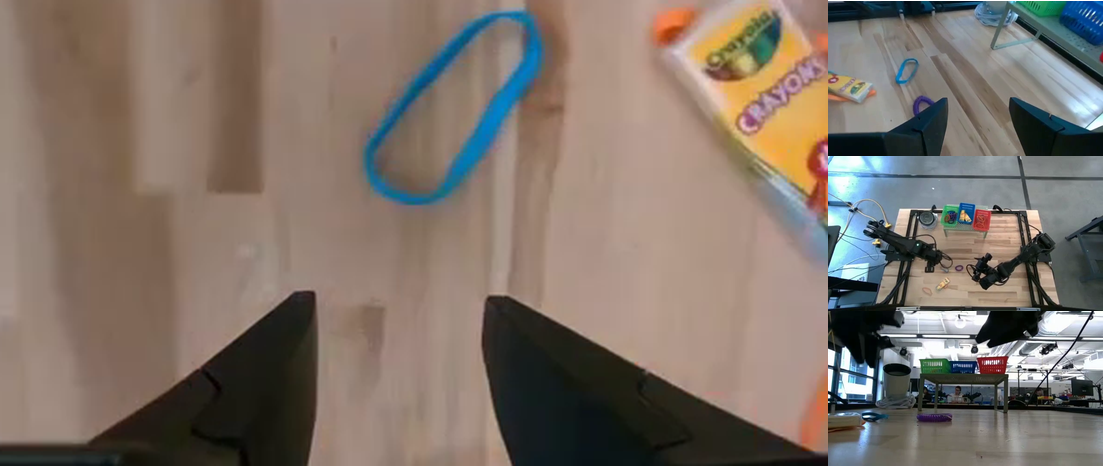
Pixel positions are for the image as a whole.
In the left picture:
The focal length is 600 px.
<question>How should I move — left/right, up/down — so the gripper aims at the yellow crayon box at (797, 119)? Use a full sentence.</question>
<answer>Aiming the tool tip at the yellow crayon box at (797, 119) without moving forward requires 136mm to the right and 21mm up.</answer>
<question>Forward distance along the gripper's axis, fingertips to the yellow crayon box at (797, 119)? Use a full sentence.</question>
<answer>Along where the gripper points, the separation between its tips and the yellow crayon box at (797, 119) is 97mm.</answer>
